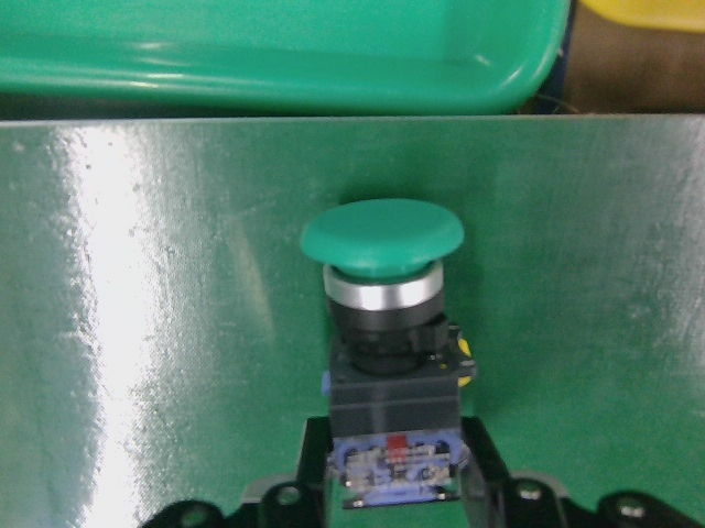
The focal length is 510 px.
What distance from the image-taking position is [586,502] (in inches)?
6.88

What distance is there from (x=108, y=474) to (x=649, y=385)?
17.8 centimetres

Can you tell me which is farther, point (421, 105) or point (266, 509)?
point (421, 105)

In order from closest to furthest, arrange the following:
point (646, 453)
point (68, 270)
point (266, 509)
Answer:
1. point (266, 509)
2. point (68, 270)
3. point (646, 453)

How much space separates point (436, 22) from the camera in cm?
18.8

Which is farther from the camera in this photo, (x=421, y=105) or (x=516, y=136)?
(x=421, y=105)

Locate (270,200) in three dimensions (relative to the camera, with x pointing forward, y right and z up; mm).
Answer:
(144, -24, 18)

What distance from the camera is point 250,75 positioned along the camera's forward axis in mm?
175

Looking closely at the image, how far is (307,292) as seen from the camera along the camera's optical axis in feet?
0.499

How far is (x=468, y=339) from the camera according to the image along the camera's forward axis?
157 millimetres

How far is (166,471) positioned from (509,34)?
185mm

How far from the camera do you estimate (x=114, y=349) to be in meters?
0.156

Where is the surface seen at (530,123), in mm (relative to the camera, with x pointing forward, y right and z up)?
(139, 48, 38)

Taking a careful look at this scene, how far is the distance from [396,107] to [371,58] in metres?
0.028

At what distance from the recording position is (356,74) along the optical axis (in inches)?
7.08

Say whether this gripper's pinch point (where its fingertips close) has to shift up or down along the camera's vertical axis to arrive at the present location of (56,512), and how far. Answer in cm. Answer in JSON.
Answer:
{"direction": "down", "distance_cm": 2.6}

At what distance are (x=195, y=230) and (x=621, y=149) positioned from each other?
12.1 centimetres

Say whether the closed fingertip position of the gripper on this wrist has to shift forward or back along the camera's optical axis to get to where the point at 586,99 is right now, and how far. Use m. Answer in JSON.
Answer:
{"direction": "forward", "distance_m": 0.043}

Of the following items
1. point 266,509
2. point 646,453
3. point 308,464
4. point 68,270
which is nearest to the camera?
point 266,509

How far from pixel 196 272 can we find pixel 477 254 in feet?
0.270

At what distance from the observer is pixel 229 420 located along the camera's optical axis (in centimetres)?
16.4

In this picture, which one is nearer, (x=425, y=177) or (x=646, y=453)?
(x=425, y=177)

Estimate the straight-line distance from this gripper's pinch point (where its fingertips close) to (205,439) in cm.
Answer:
6.0

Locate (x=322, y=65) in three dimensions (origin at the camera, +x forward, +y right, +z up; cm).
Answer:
(18.3, -1.2, 7.1)

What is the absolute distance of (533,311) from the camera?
0.155 meters

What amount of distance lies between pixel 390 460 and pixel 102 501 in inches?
4.18

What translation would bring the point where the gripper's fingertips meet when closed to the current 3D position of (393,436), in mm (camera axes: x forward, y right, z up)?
(-31, -2, 14)
